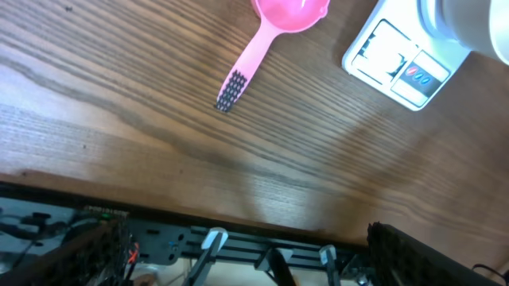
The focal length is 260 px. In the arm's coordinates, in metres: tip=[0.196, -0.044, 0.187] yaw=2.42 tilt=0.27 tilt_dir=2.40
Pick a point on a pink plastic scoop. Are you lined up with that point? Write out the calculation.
Pink plastic scoop: pixel (289, 16)
Where the gripper would land: (201, 91)
Gap right in the image: about 0.089 m
Gap up in the image: about 0.073 m
Image right, in the arm's axes = (cos(yaw), sin(yaw)) = (cos(2.42), sin(2.42)) = (-0.751, 0.661)
Image up, in the arm's axes = (-sin(yaw), cos(yaw)) = (-0.661, -0.751)
Move = gap right * image right + gap up * image up = 0.089 * (-0.751, 0.661) + 0.073 * (-0.661, -0.751) = (-0.115, 0.004) m
Target = tip + move = (0.196, -0.044) + (-0.115, 0.004) = (0.081, -0.040) m
Distance to move = sqrt((-0.115)^2 + 0.004^2) = 0.115 m
Lined up (within 0.02 m)? 0.115 >= 0.02, so no
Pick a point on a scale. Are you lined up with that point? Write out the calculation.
Scale: pixel (406, 56)
Where the gripper would land: (201, 91)
Gap right in the image: about 0.234 m
Gap up in the image: about 0.034 m
Image right, in the arm's axes = (cos(yaw), sin(yaw)) = (cos(2.42), sin(2.42)) = (-0.751, 0.661)
Image up, in the arm's axes = (-sin(yaw), cos(yaw)) = (-0.661, -0.751)
Move = gap right * image right + gap up * image up = 0.234 * (-0.751, 0.661) + 0.034 * (-0.661, -0.751) = (-0.198, 0.129) m
Target = tip + move = (0.196, -0.044) + (-0.198, 0.129) = (-0.002, 0.085) m
Distance to move = sqrt((-0.198)^2 + 0.129^2) = 0.236 m
Lined up (within 0.02 m)? 0.236 >= 0.02, so no
